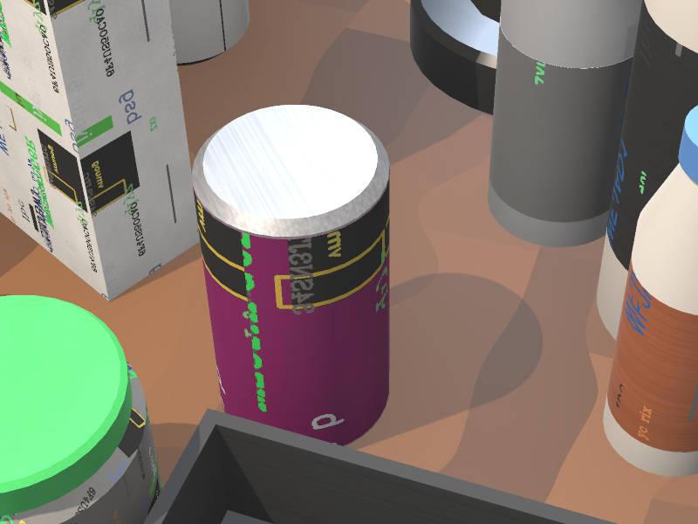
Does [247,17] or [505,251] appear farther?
[247,17]

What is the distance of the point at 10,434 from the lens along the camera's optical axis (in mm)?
411

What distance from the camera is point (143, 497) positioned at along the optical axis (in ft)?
1.46

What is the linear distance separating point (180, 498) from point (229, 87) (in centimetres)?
28.5

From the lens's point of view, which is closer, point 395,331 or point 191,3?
point 395,331

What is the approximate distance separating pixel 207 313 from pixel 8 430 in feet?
0.56

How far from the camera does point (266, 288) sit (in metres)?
0.45

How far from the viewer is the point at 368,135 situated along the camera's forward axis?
0.46 meters

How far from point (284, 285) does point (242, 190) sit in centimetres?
3.4

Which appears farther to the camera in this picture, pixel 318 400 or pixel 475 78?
pixel 475 78

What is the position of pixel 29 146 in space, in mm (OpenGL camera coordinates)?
(-129, 47, -554)

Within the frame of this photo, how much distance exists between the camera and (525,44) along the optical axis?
534 millimetres

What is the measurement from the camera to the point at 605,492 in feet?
1.66

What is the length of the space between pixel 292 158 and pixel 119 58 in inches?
3.80

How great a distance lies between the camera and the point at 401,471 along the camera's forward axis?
45.1 cm

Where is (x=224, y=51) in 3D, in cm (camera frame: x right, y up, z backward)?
(-6.3, 10.6, -69.4)

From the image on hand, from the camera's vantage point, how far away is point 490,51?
641mm
